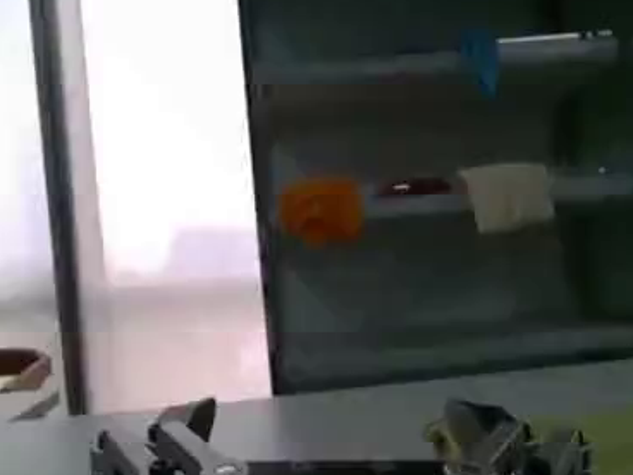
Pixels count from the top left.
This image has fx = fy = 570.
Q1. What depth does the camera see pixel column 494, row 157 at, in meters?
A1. 1.763 m

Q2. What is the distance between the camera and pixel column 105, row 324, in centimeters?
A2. 186.5 cm

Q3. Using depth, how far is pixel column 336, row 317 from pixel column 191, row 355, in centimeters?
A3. 53.2 cm

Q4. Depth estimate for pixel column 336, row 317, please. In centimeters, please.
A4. 167.4 cm

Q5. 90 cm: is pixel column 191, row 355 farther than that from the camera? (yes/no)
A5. yes

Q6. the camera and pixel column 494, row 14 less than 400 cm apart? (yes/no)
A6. yes

